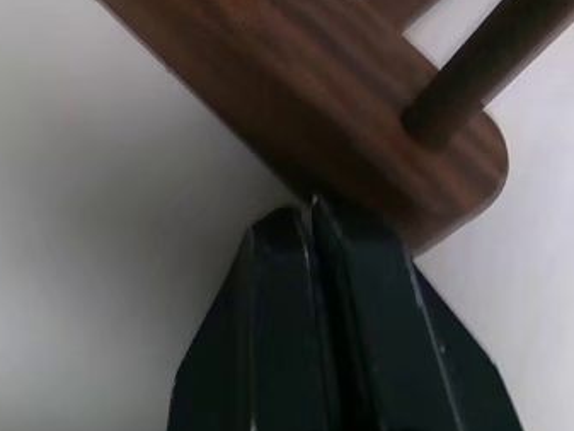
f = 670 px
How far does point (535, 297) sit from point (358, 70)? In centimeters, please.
5.0cm
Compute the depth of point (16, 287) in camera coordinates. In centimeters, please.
9.2cm
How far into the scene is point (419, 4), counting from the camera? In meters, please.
0.120m
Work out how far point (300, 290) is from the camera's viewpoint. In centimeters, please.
7.0cm
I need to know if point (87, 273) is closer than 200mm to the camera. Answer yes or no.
yes
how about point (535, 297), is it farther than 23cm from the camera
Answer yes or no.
no
